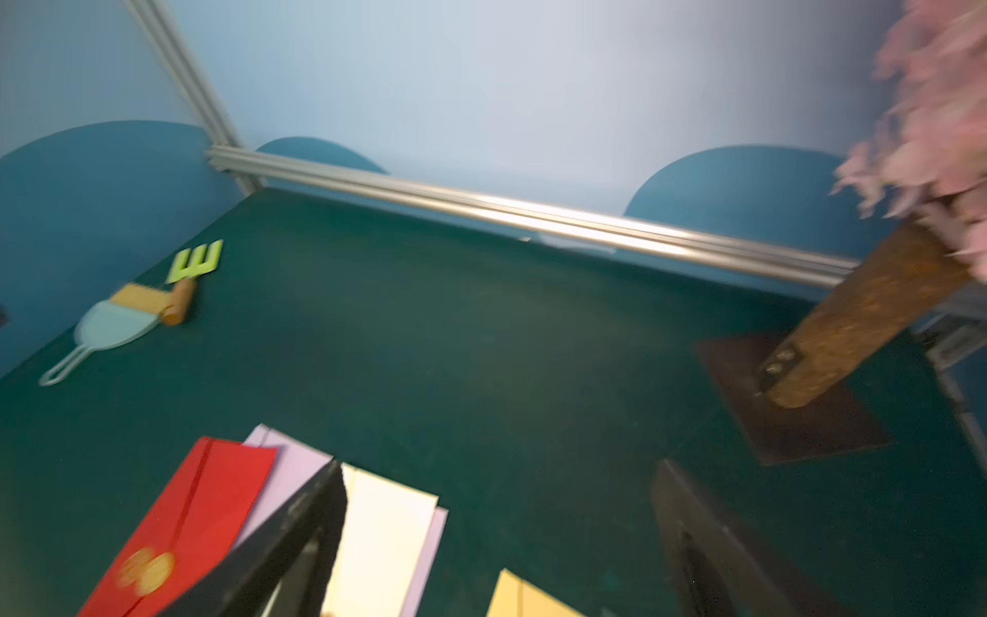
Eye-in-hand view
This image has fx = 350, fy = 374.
gripper lateral delta to the gold seal at pixel <159, 568>: left: 0.317 m
tool-frame planar end effector move to the red envelope: left: 0.312 m and down: 0.275 m
viewer distance to the red envelope: 0.342 m
the gold seal at pixel <159, 568> forward offset from the jaw tips along the gripper's pointing direction: 0.117 m
in-hand camera vertical offset from the gripper's centerline to the gold seal at pixel <159, 568>: down: 0.279 m
